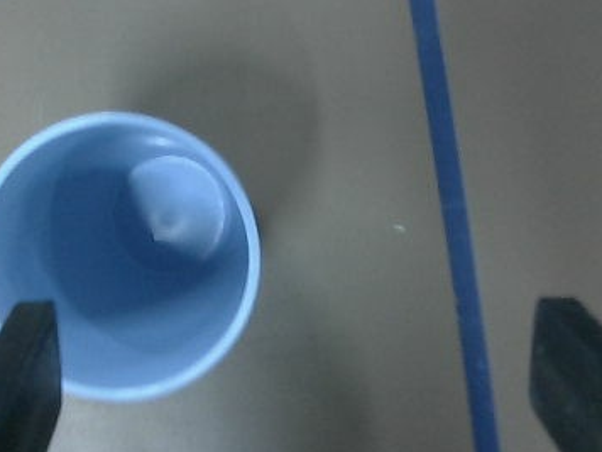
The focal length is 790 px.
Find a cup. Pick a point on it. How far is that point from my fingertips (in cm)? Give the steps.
Where the fingertips would meet: pixel (294, 322), depth: about 15.9 cm
Cup: pixel (115, 219), depth: about 31.3 cm
Forward = object depth - fingertip depth = 31.3 - 15.9 = 15.4 cm
Right of the fingertips: about -5.9 cm
Down from the fingertips: about -0.4 cm
Distance = sqrt(forward^2 + right^2 + down^2) = sqrt(15.4^2 + (-5.9)^2 + (-0.4)^2) = 16.5 cm
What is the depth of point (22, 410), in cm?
12.2
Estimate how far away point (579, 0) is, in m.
0.303
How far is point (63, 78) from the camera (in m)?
0.316
